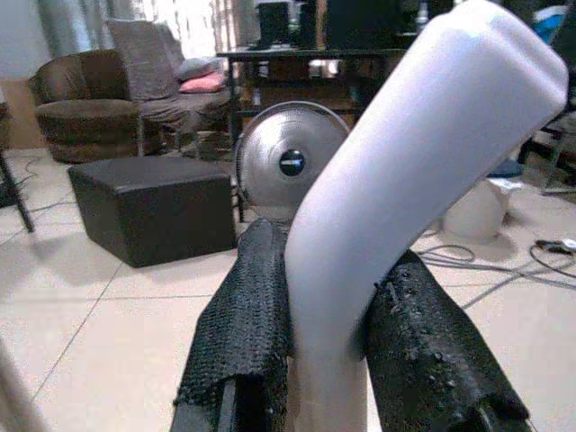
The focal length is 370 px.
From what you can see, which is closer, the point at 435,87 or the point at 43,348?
the point at 435,87

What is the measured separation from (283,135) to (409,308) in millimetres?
1158

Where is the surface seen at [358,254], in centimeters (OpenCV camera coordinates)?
(1.3, 0.8, 6.8)

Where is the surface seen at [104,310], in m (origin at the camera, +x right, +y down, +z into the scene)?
(-0.499, 0.260, 0.984)

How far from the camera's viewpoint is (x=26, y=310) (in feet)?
3.233

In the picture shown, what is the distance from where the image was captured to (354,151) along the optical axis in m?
0.068

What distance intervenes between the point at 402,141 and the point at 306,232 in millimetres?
25

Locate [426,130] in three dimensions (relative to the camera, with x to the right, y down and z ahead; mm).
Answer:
(23, -14, 62)

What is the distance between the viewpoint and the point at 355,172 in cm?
6.7

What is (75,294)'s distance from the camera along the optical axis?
104.1 centimetres

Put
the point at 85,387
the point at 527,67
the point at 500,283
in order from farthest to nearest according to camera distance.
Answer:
the point at 500,283 → the point at 85,387 → the point at 527,67

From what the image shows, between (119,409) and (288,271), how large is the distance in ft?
2.789

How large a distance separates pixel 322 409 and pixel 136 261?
1168 mm

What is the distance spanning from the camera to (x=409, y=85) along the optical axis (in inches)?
2.50

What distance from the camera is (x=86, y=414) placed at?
0.737m

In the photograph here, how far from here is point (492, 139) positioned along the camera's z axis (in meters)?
0.062

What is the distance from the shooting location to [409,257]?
0.073 m

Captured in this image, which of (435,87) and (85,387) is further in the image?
(85,387)

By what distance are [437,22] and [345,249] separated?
0.143 feet

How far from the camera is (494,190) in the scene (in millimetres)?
1155

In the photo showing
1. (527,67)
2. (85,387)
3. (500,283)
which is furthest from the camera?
(500,283)

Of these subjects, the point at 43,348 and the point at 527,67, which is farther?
the point at 43,348

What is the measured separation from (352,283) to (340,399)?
0.032 m
